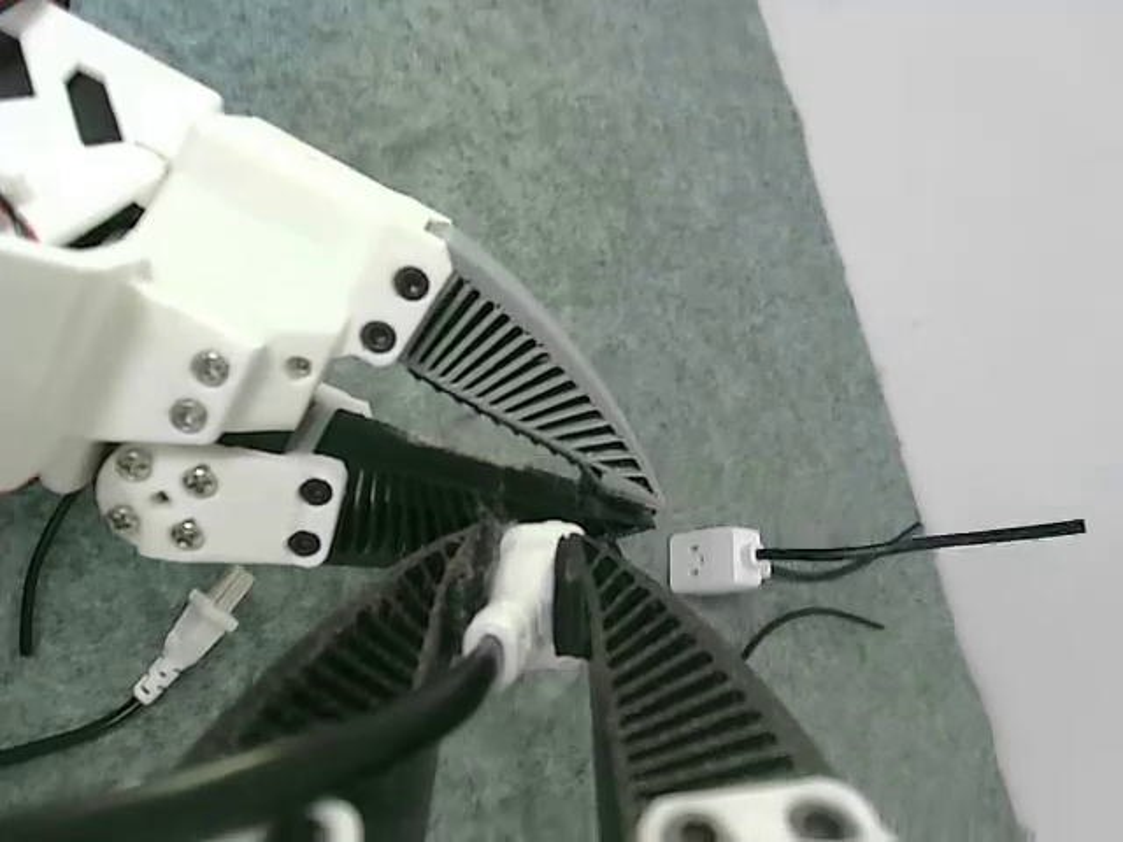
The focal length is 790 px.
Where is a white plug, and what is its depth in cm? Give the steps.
Location: (715, 560)
Endpoints: (720, 527), (720, 593)
Span in pixels = 593 − 527 = 66 px
Physical span ≈ 3.2 cm
Depth = focal length × physical span / span in pixels = 790 × 3.2 / 66 = 38.3 cm
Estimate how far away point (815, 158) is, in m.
0.556
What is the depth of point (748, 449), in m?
0.461
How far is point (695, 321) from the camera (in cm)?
46.3
